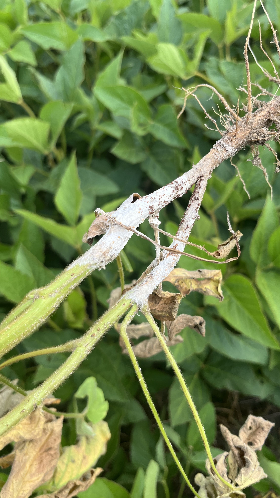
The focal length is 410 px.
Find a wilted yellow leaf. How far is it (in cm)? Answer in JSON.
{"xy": [197, 282], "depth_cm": 17.9}
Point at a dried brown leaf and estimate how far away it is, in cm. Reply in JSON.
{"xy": [80, 456], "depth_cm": 19.0}
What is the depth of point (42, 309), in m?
0.143
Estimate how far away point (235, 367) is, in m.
0.299
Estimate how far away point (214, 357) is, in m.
0.314
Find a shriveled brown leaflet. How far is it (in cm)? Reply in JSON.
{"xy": [151, 346], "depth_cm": 19.5}
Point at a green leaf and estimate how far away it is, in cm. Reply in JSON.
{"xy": [243, 310], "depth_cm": 23.5}
